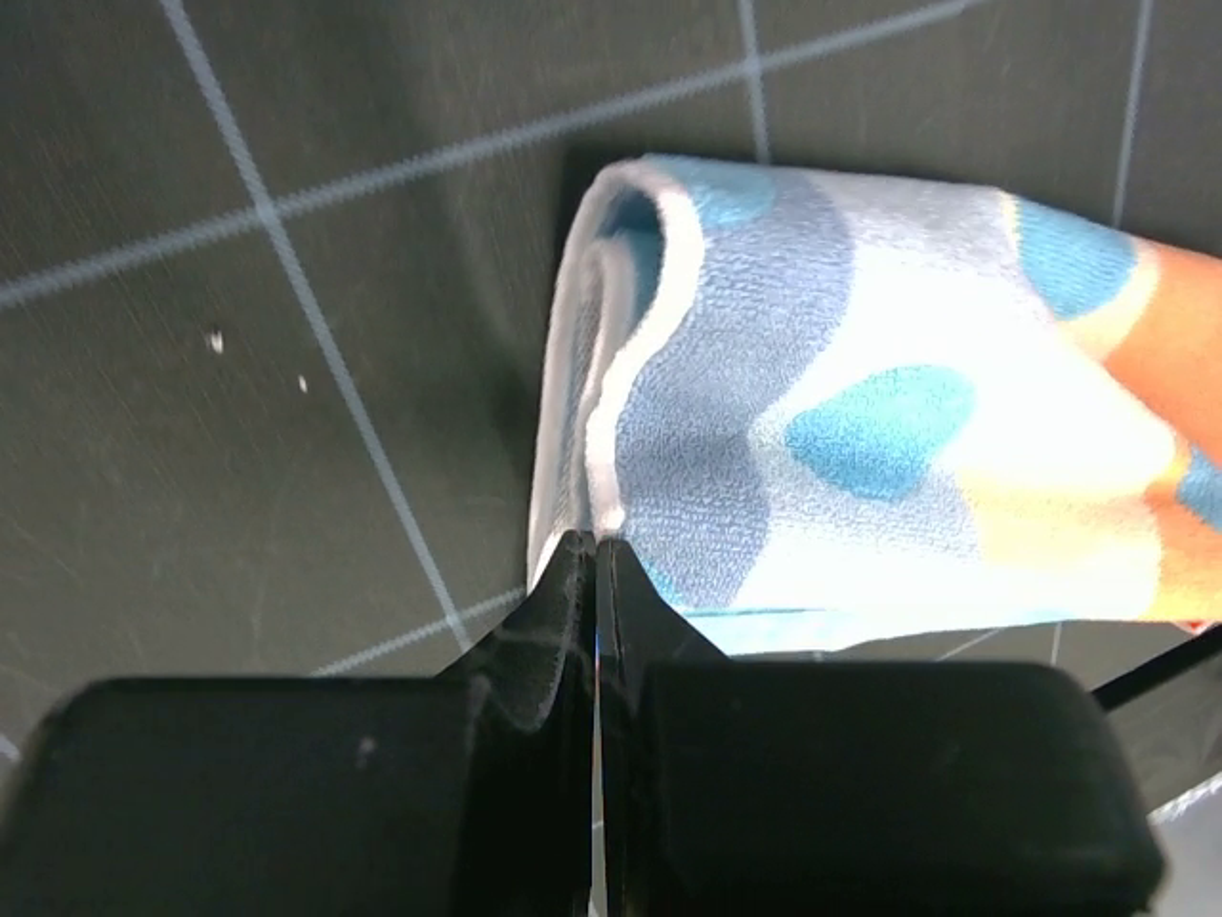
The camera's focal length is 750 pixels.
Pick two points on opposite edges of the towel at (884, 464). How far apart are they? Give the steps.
Real size ≈ 12.0 cm
Edge pixels: (868, 638), (911, 180)
Size in the image = √((911 − 868)² + (638 − 180)²) = 460 px
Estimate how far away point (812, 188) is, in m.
0.17
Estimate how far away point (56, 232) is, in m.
0.13
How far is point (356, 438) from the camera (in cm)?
16.7
